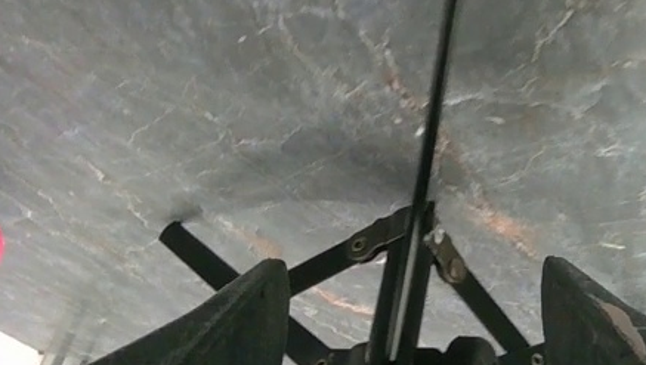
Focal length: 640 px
Operator: i need the depth for the spot at pixel x=71, y=321
[cm] Answer in JSON.
Robot: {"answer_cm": 43}
Operator: Which object lies further away from the lens, the spot at pixel x=476, y=364 or the spot at pixel x=630, y=46? Answer in JSON.
Robot: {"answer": "spot at pixel x=476, y=364"}
Operator: Report the depth difference of the spot at pixel x=386, y=148 with respect to the spot at pixel x=487, y=108. [cm] Answer in JSON.
Robot: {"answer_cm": 3}
